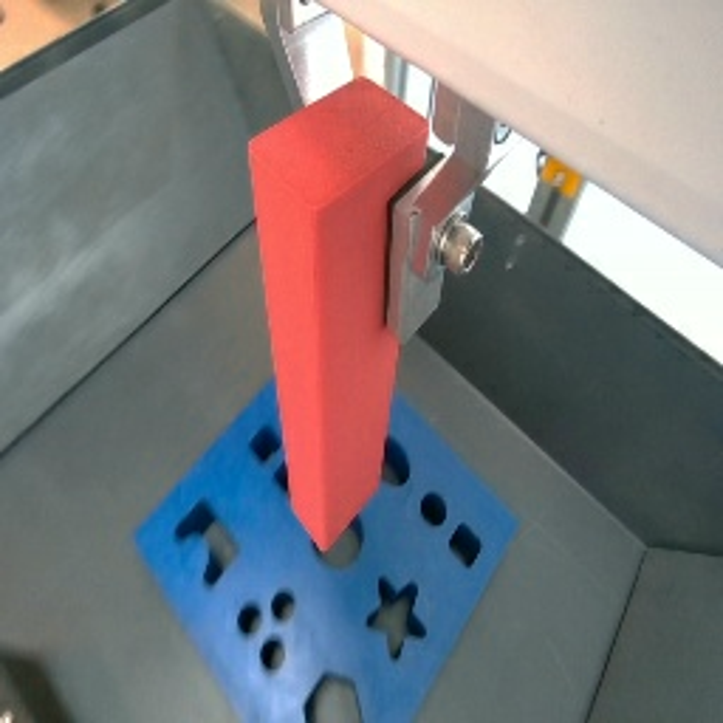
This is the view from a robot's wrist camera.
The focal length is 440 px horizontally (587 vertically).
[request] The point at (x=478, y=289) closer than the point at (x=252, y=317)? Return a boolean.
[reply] true
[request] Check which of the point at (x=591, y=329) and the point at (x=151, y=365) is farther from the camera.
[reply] The point at (x=151, y=365), by depth.
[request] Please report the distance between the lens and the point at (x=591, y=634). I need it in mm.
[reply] It's about 382 mm away.
